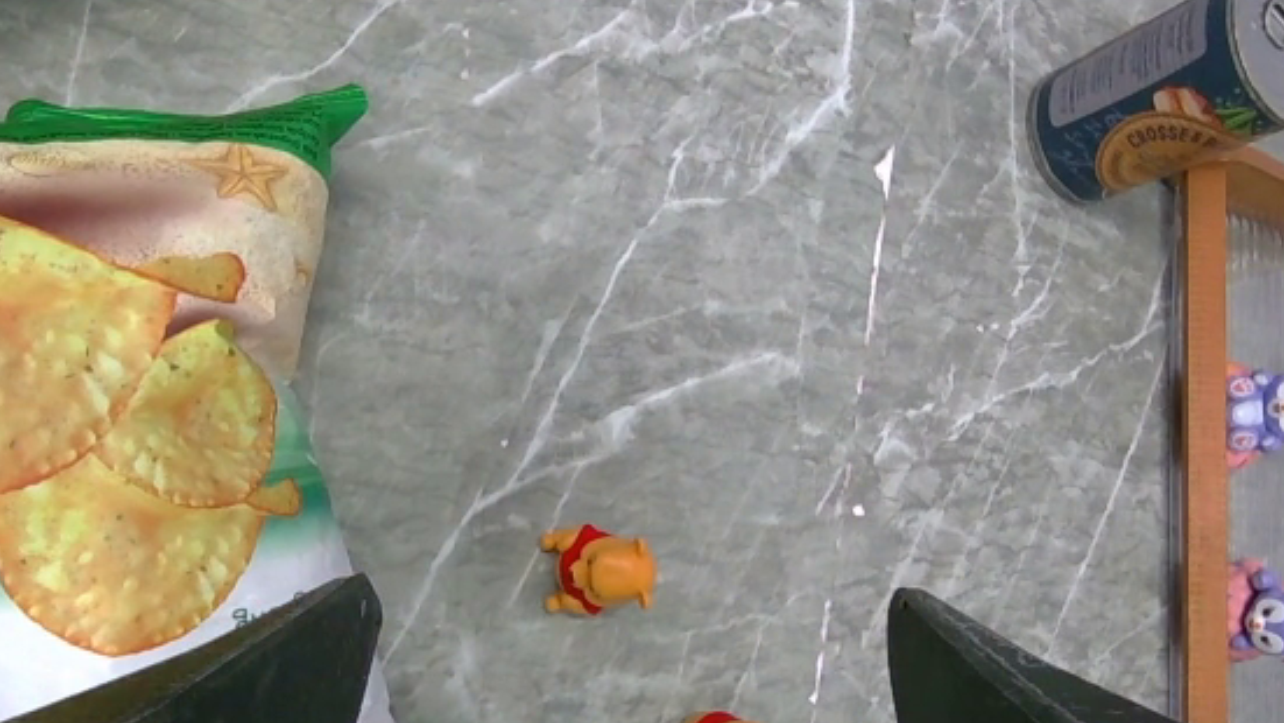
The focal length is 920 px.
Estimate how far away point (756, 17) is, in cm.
39.8
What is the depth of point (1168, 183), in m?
0.526
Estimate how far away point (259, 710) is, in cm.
10.8
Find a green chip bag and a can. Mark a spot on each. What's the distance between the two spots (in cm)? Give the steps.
Green chip bag: pixel (208, 206), depth ~ 21.6 cm
Can: pixel (1229, 68), depth ~ 38.7 cm
Offset in the image plane ~ 37.0 cm
Depth offset = 38.7 - 21.6 = 17.1 cm
Total distance = sqrt(offset in the image plane**2 + depth offset**2) = sqrt(37.0**2 + 17.1**2) = 40.8 cm
